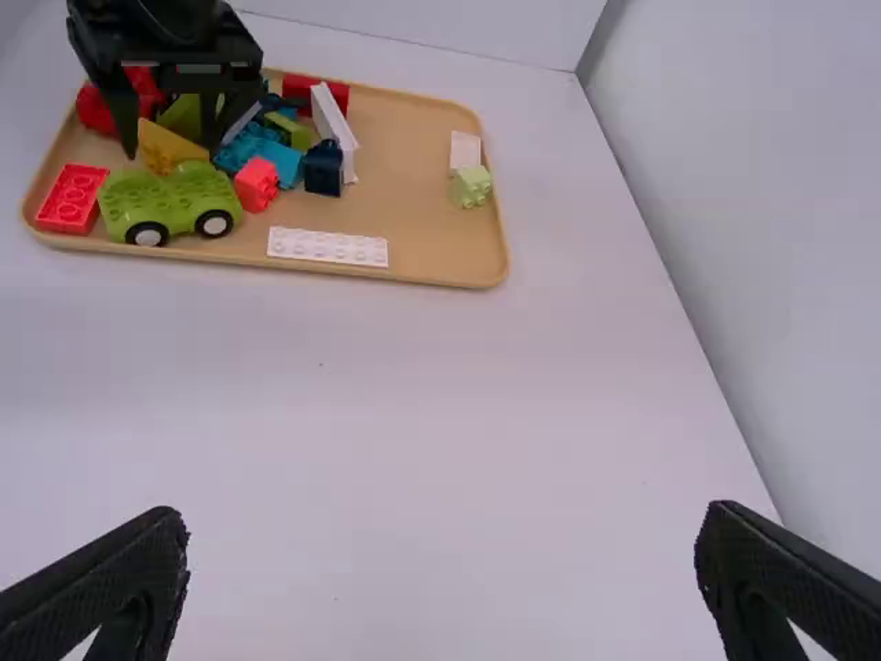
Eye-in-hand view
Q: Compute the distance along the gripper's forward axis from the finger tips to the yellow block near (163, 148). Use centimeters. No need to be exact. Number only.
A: 38
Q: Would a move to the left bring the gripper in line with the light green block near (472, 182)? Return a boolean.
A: False
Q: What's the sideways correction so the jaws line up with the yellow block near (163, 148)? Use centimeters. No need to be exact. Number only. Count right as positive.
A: -23
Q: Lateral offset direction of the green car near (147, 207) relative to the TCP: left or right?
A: left
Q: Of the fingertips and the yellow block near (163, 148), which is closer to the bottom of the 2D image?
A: The fingertips
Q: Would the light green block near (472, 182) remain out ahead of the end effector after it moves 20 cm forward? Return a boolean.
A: True
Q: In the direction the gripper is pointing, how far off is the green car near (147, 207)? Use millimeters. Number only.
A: 327
